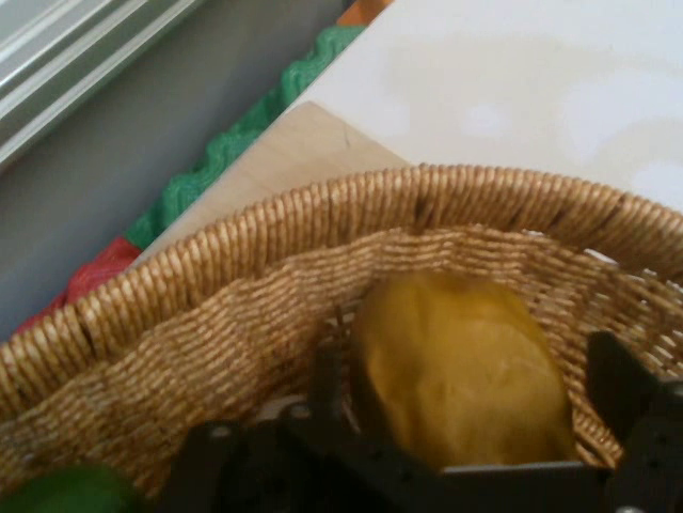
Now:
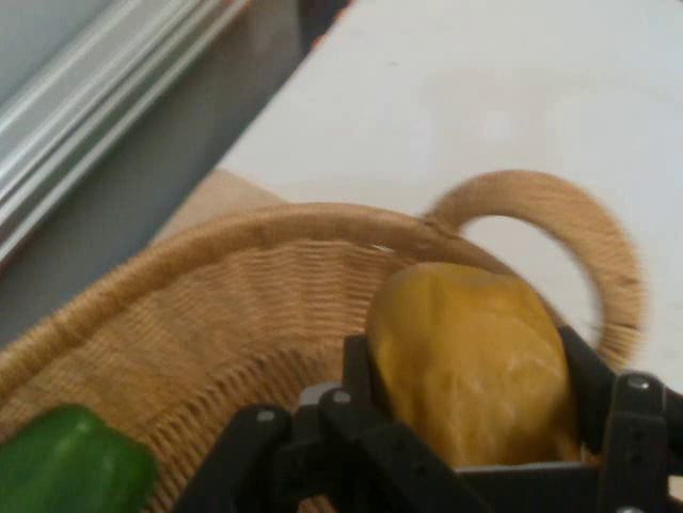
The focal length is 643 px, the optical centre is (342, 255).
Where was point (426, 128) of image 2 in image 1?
[596, 88]
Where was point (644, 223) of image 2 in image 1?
out of view
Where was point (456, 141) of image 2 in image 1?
[637, 112]
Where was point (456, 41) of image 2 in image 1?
out of view
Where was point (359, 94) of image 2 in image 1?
[503, 29]
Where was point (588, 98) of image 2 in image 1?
out of view
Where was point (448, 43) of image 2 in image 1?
out of view
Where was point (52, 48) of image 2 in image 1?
out of view
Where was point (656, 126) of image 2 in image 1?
out of view
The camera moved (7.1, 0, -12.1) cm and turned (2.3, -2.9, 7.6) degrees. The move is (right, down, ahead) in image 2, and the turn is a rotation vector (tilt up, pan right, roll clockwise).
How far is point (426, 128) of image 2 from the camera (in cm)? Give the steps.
Match in image 1: (596, 88)
Lens distortion: small
With the camera's turn undone = (596, 88) rotated by (-2.3, 2.9, -7.6) degrees = (608, 78)
Parallax in x = 608 − 426 = 182 px
Pixels from centre = 608 − 342 = 266 px
Depth = (focal length × move right − pixels from centre × move ahead) ÷ parallax = (643 × 7.1 − 266 × (-12.1)) ÷ 182 = (4565.3 − (-3218.6)) ÷ 182 = 7783.9 ÷ 182 = 42.8 cm
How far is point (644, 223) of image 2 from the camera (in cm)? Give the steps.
Match in image 1: out of view, so can't triangulate
Depth by eye ≈ 39.2 cm
